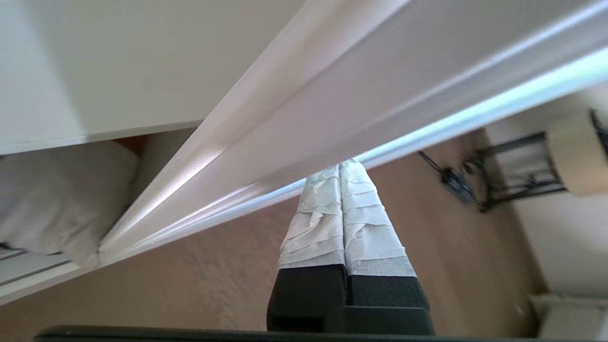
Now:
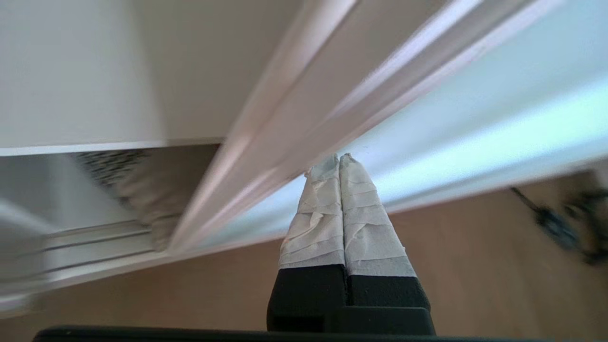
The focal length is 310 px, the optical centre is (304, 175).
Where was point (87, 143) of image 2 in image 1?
out of view
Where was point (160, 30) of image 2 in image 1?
out of view
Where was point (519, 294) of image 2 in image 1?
[429, 250]
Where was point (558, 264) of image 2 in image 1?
[459, 217]
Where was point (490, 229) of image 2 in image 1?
[401, 193]
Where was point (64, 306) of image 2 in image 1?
out of view
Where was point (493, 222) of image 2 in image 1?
[403, 186]
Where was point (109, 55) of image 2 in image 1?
out of view
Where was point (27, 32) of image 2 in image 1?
out of view
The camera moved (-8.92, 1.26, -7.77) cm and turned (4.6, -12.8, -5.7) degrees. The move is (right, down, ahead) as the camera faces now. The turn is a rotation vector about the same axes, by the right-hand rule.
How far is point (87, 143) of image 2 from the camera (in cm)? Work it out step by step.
In image 1: out of view, so can't triangulate
Depth by eye ≈ 26.3 cm
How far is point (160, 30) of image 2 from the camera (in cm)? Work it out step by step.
In image 1: out of view, so can't triangulate
Depth by eye ≈ 31.9 cm
